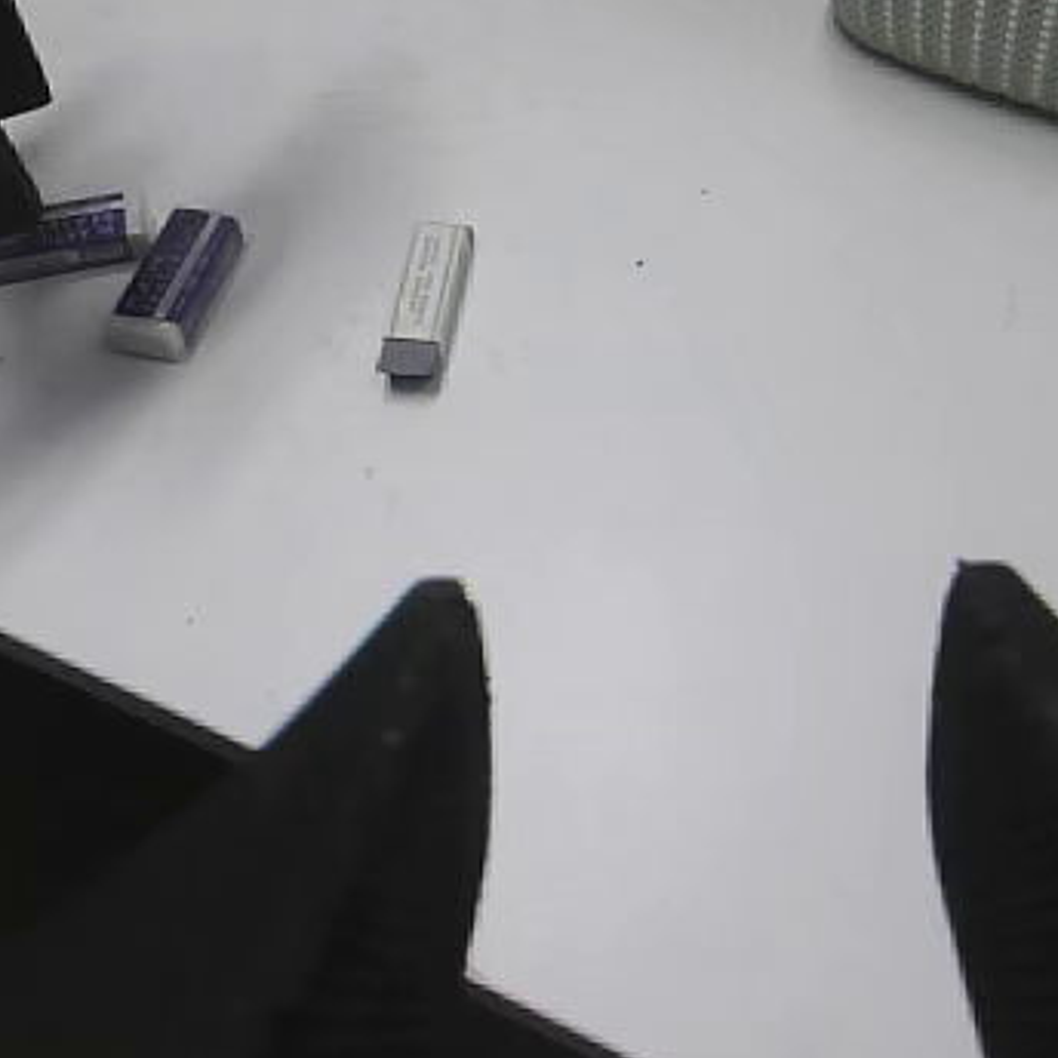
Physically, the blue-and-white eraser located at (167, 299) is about 0.05 meters in length.
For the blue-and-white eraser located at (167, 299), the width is 0.02 meters.
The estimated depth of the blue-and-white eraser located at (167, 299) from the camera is 0.42 meters.
